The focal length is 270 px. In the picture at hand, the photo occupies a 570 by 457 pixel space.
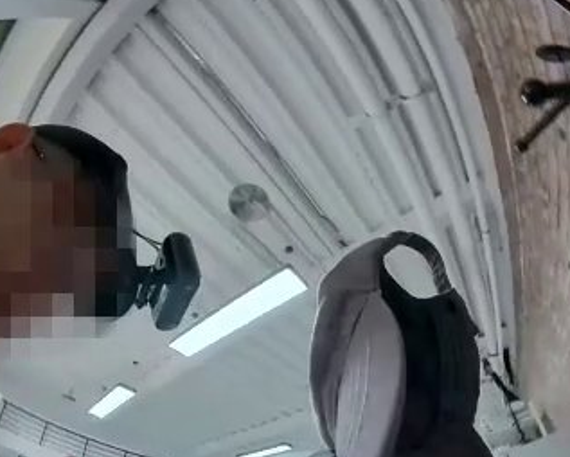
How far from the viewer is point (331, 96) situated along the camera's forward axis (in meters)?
1.473

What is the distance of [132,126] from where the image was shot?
5.290 ft

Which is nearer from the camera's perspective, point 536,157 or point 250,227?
point 536,157

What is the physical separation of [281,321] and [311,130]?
5.108ft

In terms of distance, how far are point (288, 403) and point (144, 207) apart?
2860 millimetres

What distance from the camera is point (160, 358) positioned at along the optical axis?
8.467 feet

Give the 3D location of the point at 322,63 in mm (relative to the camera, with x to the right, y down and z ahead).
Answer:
(162, -862, 1396)

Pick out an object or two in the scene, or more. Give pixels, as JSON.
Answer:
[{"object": "grey fabric", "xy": [376, 384]}]

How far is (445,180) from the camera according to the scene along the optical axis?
1239mm

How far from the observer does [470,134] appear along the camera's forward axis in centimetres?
116.2

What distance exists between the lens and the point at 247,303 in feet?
5.497

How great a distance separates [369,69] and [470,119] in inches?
20.64

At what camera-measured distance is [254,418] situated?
3254 millimetres

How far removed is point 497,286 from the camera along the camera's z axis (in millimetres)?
1519

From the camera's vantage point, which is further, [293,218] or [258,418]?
[258,418]

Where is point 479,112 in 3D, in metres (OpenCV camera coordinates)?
(0.857, -0.603, 1.094)

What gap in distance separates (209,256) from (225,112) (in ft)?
3.246

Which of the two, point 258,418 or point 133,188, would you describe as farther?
point 258,418
